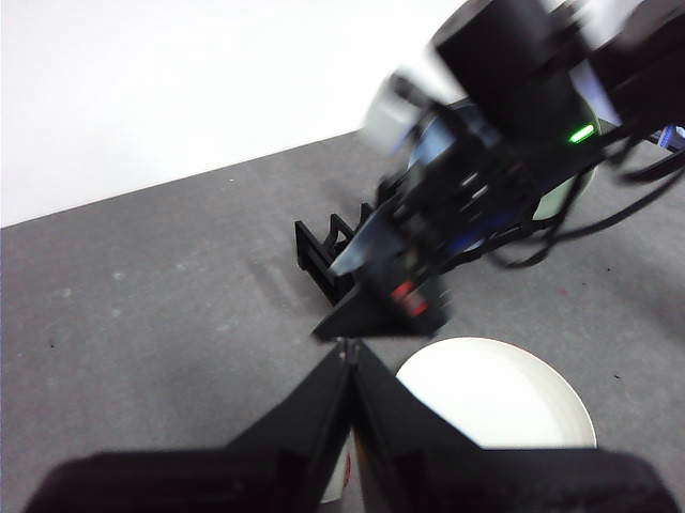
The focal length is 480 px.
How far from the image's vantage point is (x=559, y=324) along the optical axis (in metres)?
0.600

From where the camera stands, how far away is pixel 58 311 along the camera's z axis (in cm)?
61.2

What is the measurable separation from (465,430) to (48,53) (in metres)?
0.688

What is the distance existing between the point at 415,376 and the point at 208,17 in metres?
0.581

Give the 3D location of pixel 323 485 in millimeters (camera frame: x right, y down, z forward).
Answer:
(-5, 41, 88)

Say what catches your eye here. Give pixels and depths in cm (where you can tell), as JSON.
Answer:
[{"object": "rack", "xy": [322, 244]}, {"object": "plate", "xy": [503, 398], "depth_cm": 51.8}]

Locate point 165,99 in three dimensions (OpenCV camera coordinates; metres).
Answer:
(-0.284, -0.242, 0.750)

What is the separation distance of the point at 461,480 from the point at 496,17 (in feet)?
0.719

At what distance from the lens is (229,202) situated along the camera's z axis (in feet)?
2.579

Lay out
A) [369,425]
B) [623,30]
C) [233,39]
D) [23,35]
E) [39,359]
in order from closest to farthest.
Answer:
1. [369,425]
2. [623,30]
3. [39,359]
4. [23,35]
5. [233,39]

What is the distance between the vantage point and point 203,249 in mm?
703

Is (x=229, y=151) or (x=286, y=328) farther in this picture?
(x=229, y=151)

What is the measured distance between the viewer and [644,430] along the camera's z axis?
0.495 meters

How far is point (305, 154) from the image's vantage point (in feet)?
2.952

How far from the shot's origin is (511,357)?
1.804ft

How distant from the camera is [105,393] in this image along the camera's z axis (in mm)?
525

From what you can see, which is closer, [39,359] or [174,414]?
[174,414]

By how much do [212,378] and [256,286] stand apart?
0.147 metres
